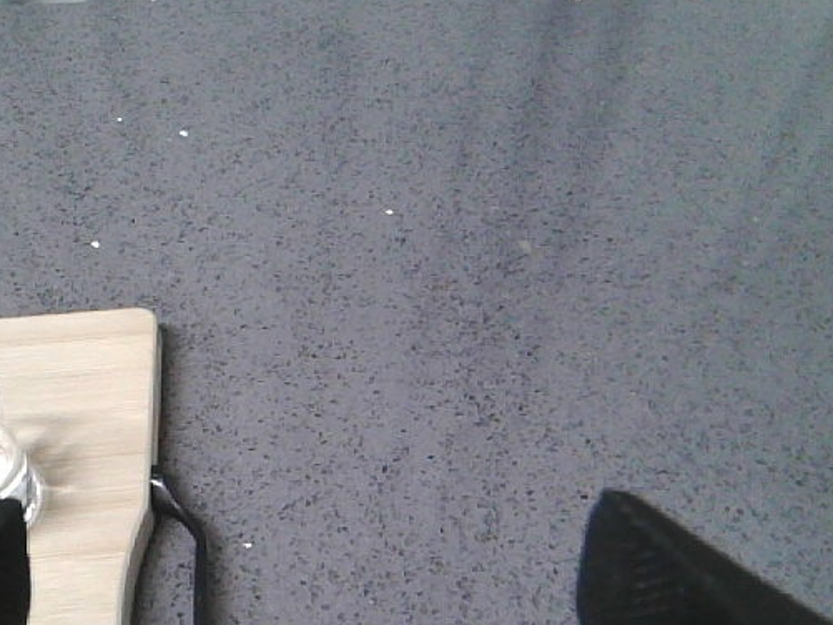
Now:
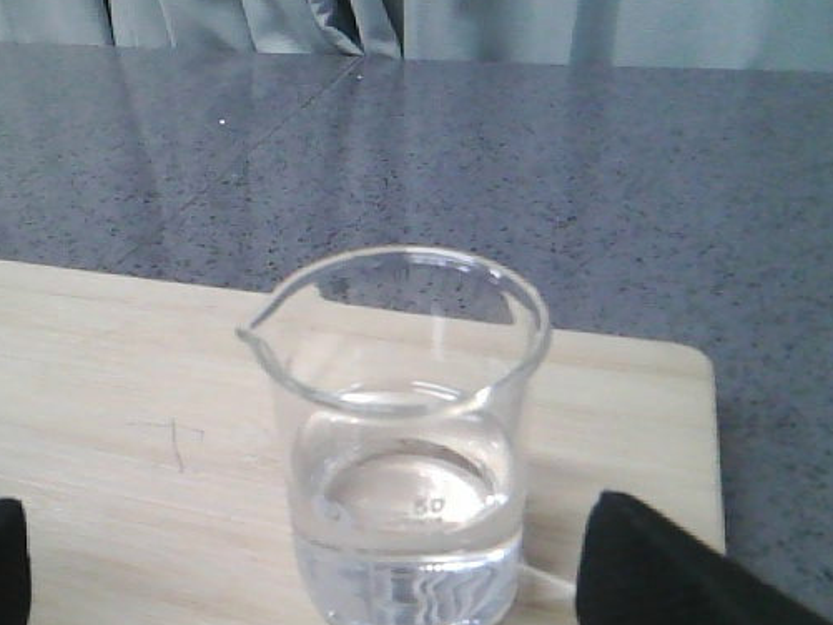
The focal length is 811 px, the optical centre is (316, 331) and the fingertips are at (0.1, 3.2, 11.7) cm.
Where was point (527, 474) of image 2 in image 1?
[45, 431]
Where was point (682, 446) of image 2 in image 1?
[132, 383]
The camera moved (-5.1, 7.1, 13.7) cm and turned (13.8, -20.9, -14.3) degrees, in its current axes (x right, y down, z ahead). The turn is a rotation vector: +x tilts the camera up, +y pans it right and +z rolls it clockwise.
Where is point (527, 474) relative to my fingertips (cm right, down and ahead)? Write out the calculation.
Same point in image 1: (45, 431)
Lens distortion: small
Corrected for the turn = (45, 431) rotated by (-13.8, 20.9, 14.3) degrees = (302, 593)
Disparity in x = 302 − 527 = -225 px
Pixels from centre = 302 − 316 = -14 px
Depth = (focal length × move right − pixels from centre × move ahead) ÷ disparity = (811 × (-5.1) − (-14) × 13.7) ÷ (-225) = (-4136.1 − (-191.8)) ÷ (-225) = -3944.3 ÷ (-225) = 17.5 cm
Right of the camera = (x − centre x) × depth ÷ focal length = (527 − 316) × 17.5 ÷ 811 = 4.6 cm
Down from the camera = (y − centre y) × depth ÷ focal length = (474 − 331) × 17.5 ÷ 811 = 3.1 cm
Offset = (right, down, depth) − fingertips = (4.6, 3.1, 17.5) − (0.1, 3.2, 11.7) = (4.5, -0.1, 5.8) cm
Between the fingers? no
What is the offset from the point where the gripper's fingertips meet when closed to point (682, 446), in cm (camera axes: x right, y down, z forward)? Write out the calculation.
Same point in image 1: (132, 383)
Lens distortion: small
Corrected for the turn = (132, 383) rotated by (-13.8, 20.9, 14.3) degrees = (396, 572)
Disparity in x = 396 − 682 = -286 px
Pixels from centre = 396 − 316 = 80 px
Depth = (focal length × move right − pixels from centre × move ahead) ÷ disparity = (811 × (-5.1) − 80 × 13.7) ÷ (-286) = (-4136.1 − 1096) ÷ (-286) = -5232.1 ÷ (-286) = 18.3 cm
Right of the camera = (x − centre x) × depth ÷ focal length = (682 − 316) × 18.3 ÷ 811 = 8.3 cm
Down from the camera = (y − centre y) × depth ÷ focal length = (446 − 331) × 18.3 ÷ 811 = 2.6 cm
Offset = (right, down, depth) − fingertips = (8.3, 2.6, 18.3) − (0.1, 3.2, 11.7) = (8.2, -0.6, 6.6) cm
Between the fingers? no
